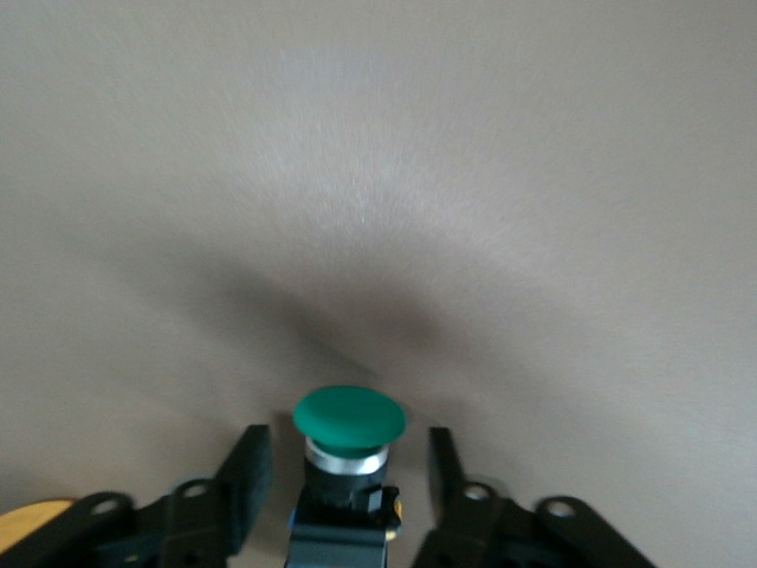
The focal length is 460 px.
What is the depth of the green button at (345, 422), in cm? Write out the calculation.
Actual size ≈ 3.8 cm
Edges: (295, 422), (405, 422)
Size in pixels = 405 - 295 = 110 px
Distance from the camera = focal length × actual size / size in pixels = 460 × 3.8 / 110 = 15.9 cm
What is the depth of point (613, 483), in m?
0.184
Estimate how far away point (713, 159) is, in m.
0.172
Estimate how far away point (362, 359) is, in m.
0.176
